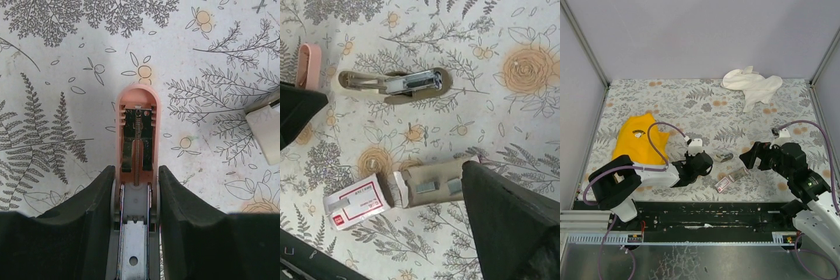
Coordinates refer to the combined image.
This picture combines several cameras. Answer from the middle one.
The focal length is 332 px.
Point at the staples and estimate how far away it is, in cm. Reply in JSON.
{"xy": [358, 202], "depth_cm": 32.7}
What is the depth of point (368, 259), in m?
0.33
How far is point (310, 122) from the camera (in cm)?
39.8
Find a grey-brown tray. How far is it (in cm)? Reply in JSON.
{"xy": [432, 184], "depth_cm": 30.2}
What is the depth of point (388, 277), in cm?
31.9
